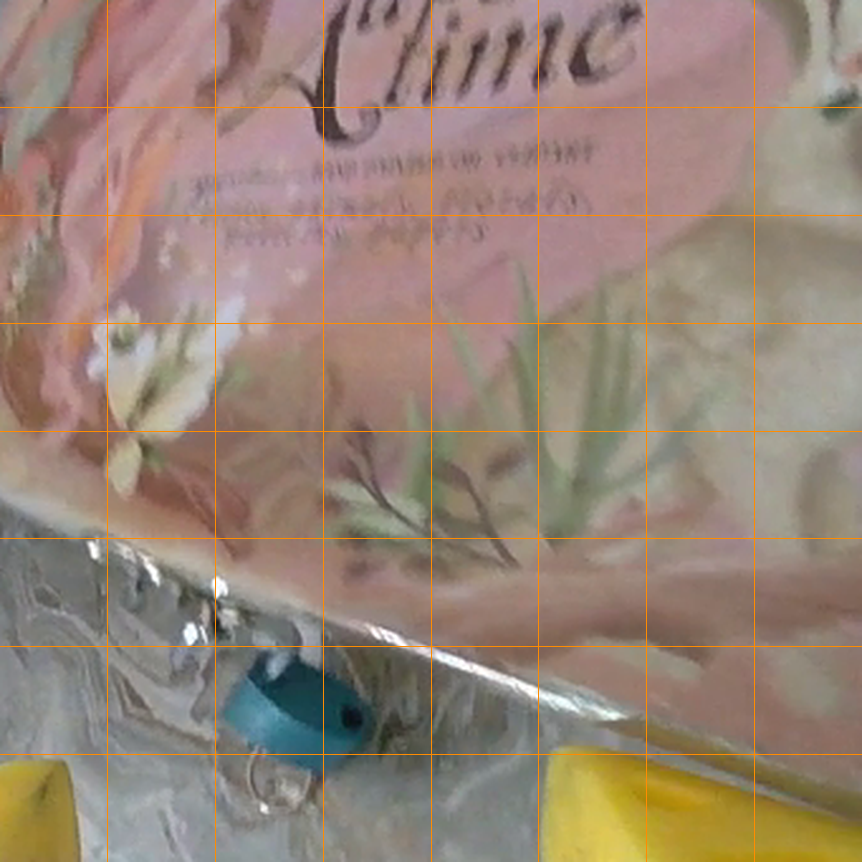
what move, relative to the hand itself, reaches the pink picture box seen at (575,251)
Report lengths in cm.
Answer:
right: 2.7 centimetres, then up: 4.5 centimetres, then forward: 2.9 centimetres
